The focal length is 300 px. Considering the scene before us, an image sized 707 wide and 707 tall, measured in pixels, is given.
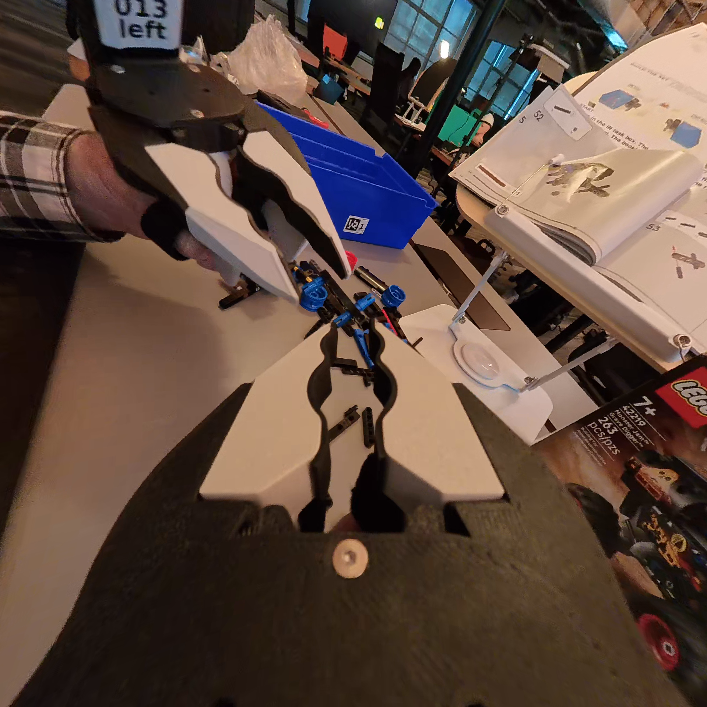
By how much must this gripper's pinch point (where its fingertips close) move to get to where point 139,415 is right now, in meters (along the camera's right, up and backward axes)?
(-0.153, -0.059, -0.058)

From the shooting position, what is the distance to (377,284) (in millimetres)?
446

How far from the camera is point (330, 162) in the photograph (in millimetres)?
585

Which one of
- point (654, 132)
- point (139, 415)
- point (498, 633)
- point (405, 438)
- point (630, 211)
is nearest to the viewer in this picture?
point (498, 633)

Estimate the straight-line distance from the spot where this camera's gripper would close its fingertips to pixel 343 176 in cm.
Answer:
34.8

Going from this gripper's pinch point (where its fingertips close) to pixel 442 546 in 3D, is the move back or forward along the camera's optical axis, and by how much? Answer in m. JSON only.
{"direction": "back", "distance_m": 0.101}

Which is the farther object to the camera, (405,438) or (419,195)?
(419,195)

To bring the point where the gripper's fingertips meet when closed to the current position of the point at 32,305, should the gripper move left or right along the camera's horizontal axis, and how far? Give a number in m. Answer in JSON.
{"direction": "left", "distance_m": 0.229}

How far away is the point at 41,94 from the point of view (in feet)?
6.09

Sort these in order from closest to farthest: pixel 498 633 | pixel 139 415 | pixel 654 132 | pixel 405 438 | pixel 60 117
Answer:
pixel 498 633, pixel 405 438, pixel 139 415, pixel 654 132, pixel 60 117

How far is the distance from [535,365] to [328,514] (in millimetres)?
441

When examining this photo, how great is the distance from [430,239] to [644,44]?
39.5 centimetres

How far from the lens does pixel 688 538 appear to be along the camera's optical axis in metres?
0.20

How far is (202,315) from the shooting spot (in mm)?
290

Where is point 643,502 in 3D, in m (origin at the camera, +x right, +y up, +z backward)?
(0.212, -0.109, -0.217)

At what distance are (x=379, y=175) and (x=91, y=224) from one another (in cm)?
56.9

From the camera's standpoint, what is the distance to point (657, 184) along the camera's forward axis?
10.62 inches

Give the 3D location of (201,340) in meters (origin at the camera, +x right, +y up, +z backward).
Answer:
(-0.139, 0.012, -0.271)

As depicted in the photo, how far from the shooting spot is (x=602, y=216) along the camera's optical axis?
27.1 cm

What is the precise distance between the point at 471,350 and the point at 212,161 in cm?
37.8

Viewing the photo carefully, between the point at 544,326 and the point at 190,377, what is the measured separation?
2238 mm

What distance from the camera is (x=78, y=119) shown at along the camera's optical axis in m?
0.42

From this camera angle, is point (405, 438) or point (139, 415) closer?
point (405, 438)

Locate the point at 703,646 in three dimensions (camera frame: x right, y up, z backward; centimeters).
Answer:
(23.1, -19.3, -19.5)

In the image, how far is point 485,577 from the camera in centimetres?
4.7

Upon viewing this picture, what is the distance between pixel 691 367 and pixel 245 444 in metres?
0.27

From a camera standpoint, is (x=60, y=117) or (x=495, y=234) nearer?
(x=495, y=234)
